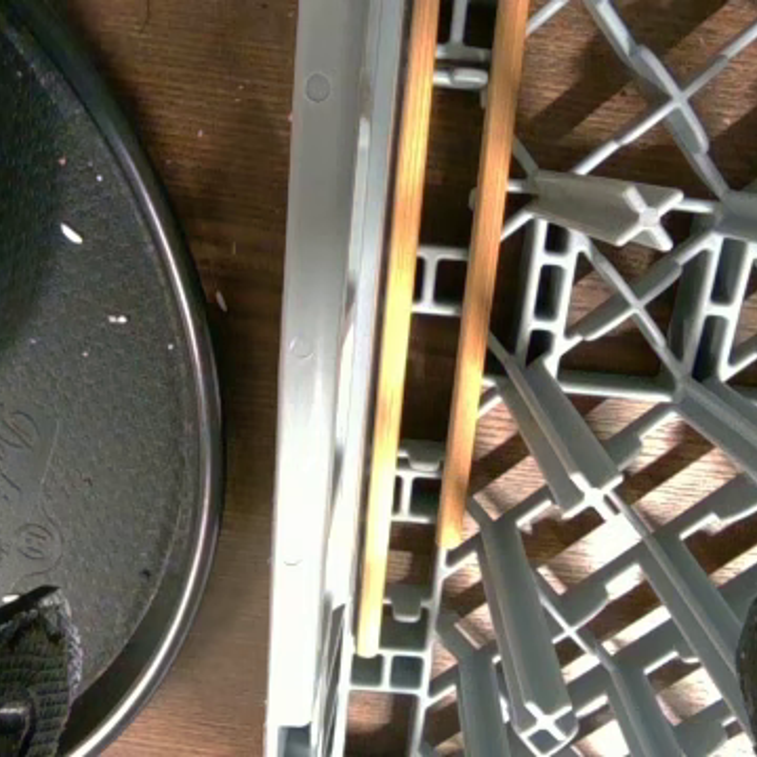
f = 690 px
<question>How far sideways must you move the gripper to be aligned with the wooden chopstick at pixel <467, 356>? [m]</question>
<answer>0.019m to the right.</answer>
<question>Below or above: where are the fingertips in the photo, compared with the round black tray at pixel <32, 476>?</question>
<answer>Below.</answer>
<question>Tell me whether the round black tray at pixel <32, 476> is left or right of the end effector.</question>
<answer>Left.</answer>
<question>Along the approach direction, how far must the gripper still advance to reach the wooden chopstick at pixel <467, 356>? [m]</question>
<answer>0.110m.</answer>
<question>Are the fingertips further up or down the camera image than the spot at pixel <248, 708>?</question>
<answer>Up.</answer>
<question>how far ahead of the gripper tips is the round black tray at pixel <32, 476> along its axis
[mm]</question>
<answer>121mm.</answer>
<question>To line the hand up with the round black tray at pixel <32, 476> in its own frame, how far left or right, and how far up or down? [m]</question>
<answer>0.123m to the left, 0.054m down.</answer>
